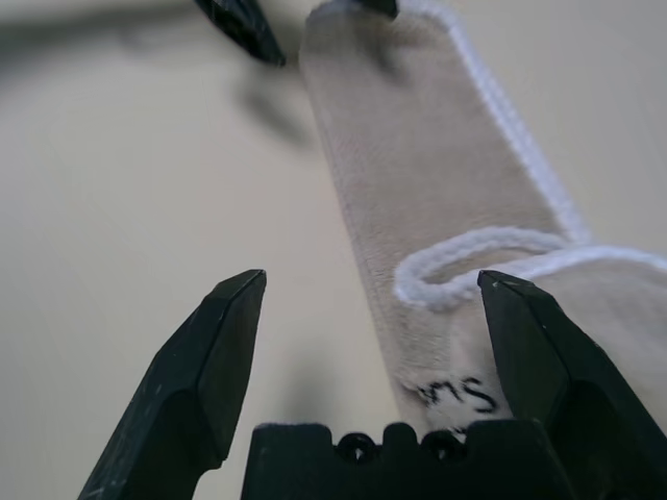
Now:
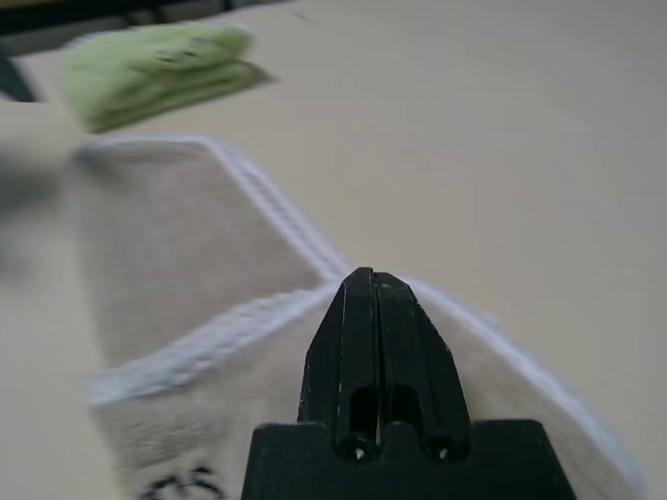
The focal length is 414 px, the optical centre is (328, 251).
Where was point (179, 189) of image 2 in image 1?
[415, 79]
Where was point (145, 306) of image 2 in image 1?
[386, 196]
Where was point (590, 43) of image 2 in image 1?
out of view
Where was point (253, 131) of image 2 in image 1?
[489, 32]
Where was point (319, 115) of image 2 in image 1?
[562, 30]
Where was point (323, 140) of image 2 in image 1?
[566, 64]
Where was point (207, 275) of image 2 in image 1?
[446, 183]
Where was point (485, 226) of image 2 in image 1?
out of view
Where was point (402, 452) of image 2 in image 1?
on the gripper
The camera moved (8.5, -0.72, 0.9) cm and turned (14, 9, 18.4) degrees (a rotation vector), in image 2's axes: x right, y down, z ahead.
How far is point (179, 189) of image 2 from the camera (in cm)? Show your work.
Match in image 1: (415, 79)
Lens distortion: small
Corrected for the turn = (415, 79) rotated by (-14, -9, -18.4) degrees = (308, 182)
Disparity in x = 308 - 179 = 129 px
Pixels from centre = 308 - 328 = -20 px
Depth = (focal length * move right - pixels from centre * move ahead) / disparity = (414 * 8.5 - (-20) * 0.9) / 129 = (3519 - (-18)) / 129 = 3537 / 129 = 27.4 cm
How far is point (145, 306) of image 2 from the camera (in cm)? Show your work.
Match in image 1: (386, 196)
Lens distortion: small
Corrected for the turn = (386, 196) rotated by (-14, -9, -18.4) degrees = (317, 291)
Disparity in x = 317 - 145 = 172 px
Pixels from centre = 317 - 328 = -11 px
Depth = (focal length * move right - pixels from centre * move ahead) / disparity = (414 * 8.5 - (-11) * 0.9) / 172 = (3519 - (-9.9)) / 172 = 3528.9 / 172 = 20.5 cm
